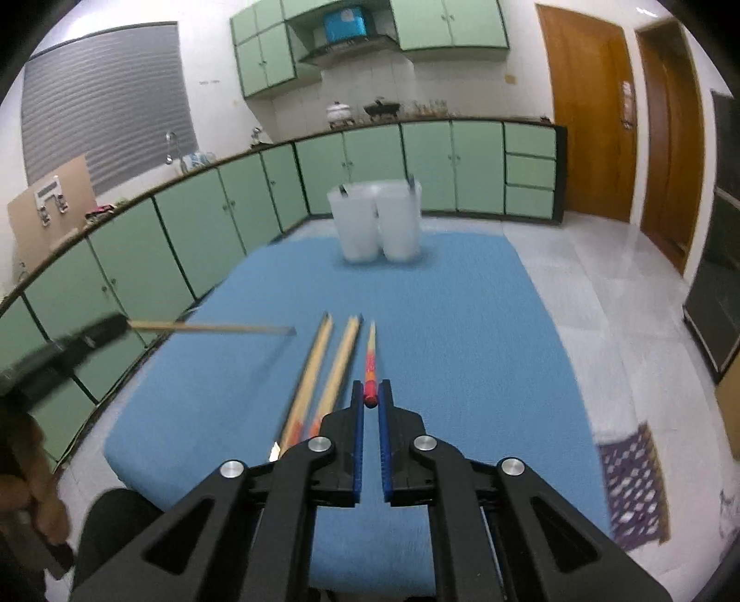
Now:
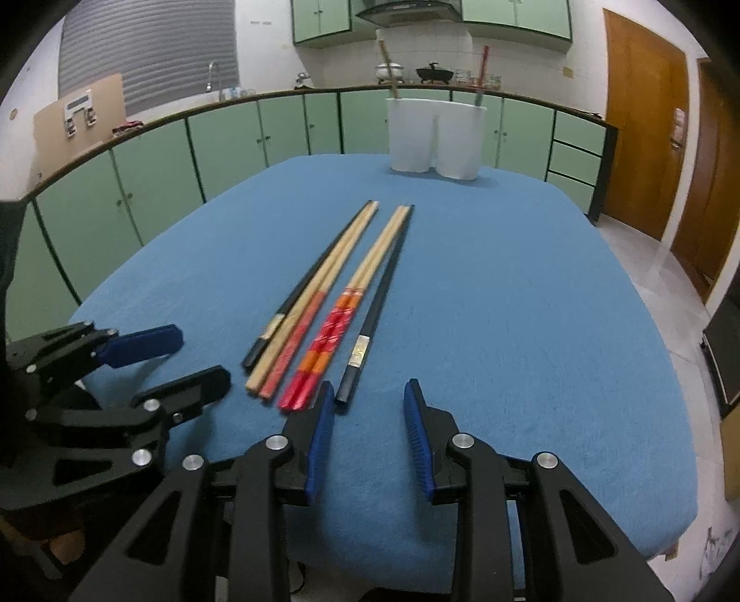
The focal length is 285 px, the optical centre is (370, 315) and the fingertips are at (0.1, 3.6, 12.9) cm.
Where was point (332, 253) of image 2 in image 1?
[303, 383]
